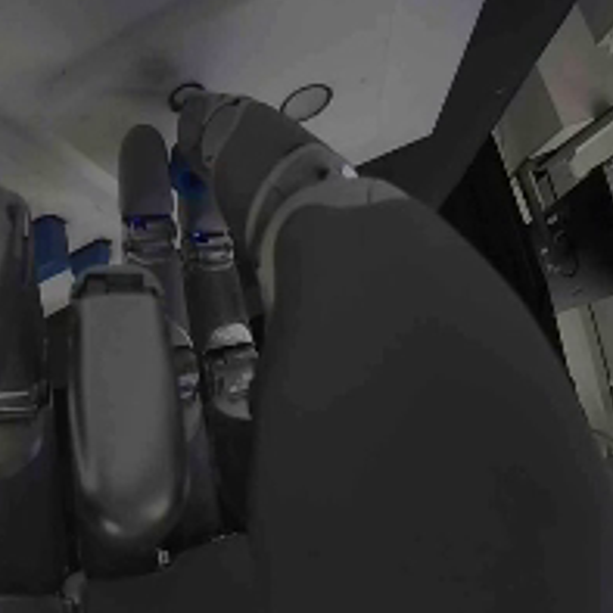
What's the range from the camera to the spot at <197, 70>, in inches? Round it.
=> 5 inches
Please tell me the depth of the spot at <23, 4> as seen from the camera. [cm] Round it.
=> 7 centimeters
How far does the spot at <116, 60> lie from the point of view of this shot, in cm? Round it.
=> 10 centimeters
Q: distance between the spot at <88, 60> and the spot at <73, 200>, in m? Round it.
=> 0.07 meters
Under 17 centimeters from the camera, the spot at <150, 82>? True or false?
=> true
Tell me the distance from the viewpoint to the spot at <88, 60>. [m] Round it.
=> 0.10 meters
